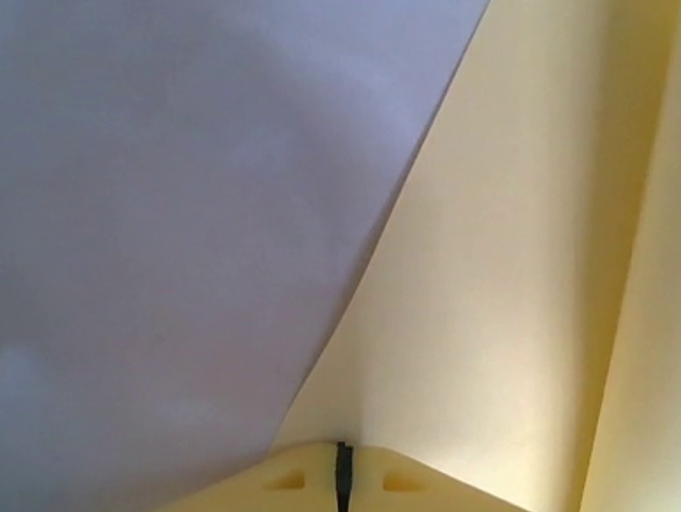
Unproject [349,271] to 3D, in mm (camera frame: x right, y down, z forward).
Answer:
(1, 2, 82)

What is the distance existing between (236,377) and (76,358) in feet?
0.06

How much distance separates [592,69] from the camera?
81mm

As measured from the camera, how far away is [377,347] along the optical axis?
88mm

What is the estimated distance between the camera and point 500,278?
89 millimetres

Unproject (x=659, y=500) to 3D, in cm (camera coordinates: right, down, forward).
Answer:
(5.1, 3.9, 11.1)

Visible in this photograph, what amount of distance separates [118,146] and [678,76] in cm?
6.8

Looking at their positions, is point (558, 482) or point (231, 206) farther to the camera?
point (558, 482)

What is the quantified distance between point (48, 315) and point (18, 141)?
1.8cm

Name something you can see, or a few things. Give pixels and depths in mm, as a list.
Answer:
- sheet [544,241]: 90 mm

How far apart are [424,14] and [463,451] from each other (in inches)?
2.45

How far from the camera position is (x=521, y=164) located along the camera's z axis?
83mm

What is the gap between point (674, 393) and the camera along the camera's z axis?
10.3 centimetres

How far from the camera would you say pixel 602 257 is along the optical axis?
0.10m

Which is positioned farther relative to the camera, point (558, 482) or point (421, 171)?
point (558, 482)

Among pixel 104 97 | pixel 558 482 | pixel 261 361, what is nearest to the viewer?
pixel 104 97

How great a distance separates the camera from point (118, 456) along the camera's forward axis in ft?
0.26

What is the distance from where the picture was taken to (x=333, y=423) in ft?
0.30
